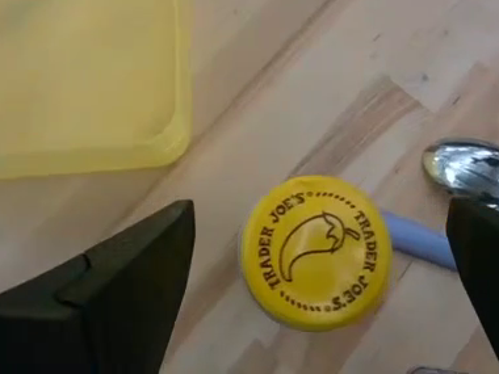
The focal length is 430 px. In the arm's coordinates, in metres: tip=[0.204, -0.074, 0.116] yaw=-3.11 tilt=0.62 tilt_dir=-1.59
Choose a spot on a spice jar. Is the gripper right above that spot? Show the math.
Spice jar: at (317, 251)
Where the gripper would land: (313, 224)
Error right in the image ≈ 0.001 m
Error up in the image ≈ -0.008 m
Image right, in the arm's axes = (cos(yaw), sin(yaw)) = (cos(-3.11), sin(-3.11)) = (-1.000, -0.032)
Image up, in the arm's axes = (-sin(yaw), cos(yaw)) = (0.032, -1.000)
Move = error right × image right + error up × image up = 0.001 × (-1.000, -0.032) + (-0.008) × (0.032, -1.000) = (-0.001, 0.008) m
Goal = tip + move = (0.204, -0.074) + (-0.001, 0.008) = (0.203, -0.066) m
Length of the move = √((-0.001)² + 0.008²) = 0.008 m
Lined up (within 0.02 m)? 0.008 < 0.02, so yes
